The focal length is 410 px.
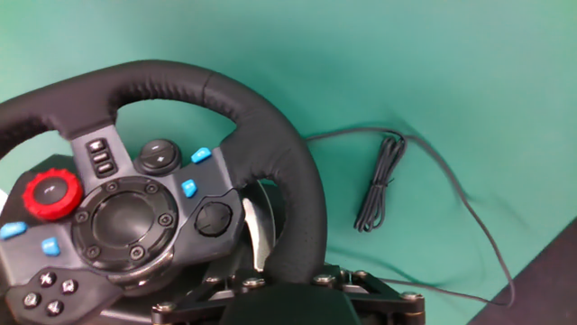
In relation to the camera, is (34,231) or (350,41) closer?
(34,231)

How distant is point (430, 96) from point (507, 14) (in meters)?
0.102

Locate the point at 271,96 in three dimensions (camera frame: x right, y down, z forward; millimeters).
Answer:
(-21, -75, 425)

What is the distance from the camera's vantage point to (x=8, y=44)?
1.406 ft

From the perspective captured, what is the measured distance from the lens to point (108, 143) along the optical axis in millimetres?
317

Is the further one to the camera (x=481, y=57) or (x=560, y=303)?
(x=560, y=303)

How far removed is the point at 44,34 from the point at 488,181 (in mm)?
489

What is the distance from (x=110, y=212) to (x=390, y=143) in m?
0.262

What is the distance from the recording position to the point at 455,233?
44.5 cm

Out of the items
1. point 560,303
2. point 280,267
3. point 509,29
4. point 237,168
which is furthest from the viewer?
point 560,303

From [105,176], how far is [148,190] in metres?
0.036

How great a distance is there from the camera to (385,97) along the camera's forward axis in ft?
1.370

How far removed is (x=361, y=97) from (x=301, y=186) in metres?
0.167

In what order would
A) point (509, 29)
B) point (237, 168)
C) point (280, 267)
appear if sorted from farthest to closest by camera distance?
point (509, 29)
point (237, 168)
point (280, 267)

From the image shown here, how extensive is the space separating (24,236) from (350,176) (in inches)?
11.62

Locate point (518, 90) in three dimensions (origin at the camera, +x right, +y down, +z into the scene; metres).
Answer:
(0.226, -0.077, 0.408)

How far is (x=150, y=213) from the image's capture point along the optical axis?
0.950ft

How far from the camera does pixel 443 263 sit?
1.489 ft

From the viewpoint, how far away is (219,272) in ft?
1.053

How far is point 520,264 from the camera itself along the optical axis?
0.449m

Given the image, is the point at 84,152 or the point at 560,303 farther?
the point at 560,303

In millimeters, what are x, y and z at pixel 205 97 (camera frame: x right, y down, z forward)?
(-71, -58, 334)

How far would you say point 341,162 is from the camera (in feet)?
1.429
